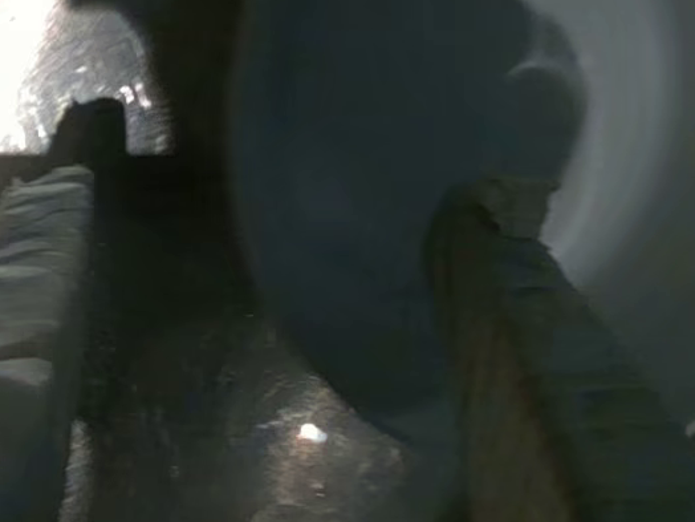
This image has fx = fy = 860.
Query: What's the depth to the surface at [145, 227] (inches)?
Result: 7.0 inches
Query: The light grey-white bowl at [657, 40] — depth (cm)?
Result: 19.3 centimetres
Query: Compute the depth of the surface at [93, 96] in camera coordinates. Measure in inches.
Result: 6.7 inches
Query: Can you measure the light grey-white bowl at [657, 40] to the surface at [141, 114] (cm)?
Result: 10.9 centimetres
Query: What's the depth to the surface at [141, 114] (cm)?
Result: 17.4 centimetres
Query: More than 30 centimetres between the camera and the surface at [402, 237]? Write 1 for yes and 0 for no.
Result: 0
